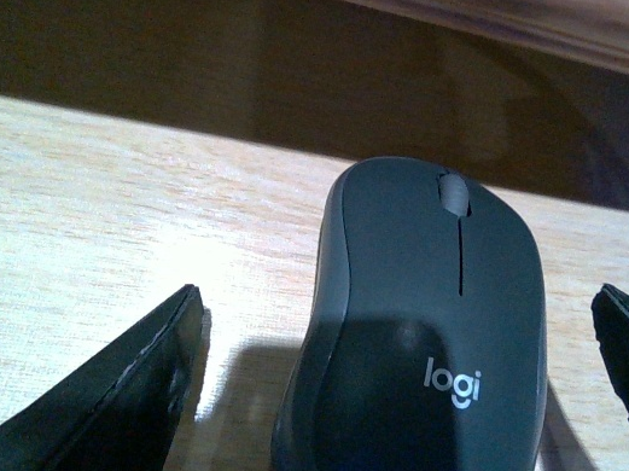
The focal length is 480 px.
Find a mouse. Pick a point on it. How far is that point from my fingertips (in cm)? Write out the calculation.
Where the fingertips would meet: at (391, 304), depth ≈ 10.0 cm
Mouse: at (419, 377), depth ≈ 8.8 cm
Forward = object depth - fingertip depth = 8.8 - 10.0 = -1.2 cm
Right of the fingertips ≈ 0.4 cm
Down from the fingertips ≈ 1.1 cm
Total distance = √(forward² + right² + down²) = √((-1.2)² + 0.4² + 1.1²) = 1.7 cm
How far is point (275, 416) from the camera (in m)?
0.104
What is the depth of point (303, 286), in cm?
12.3
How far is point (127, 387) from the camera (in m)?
0.073
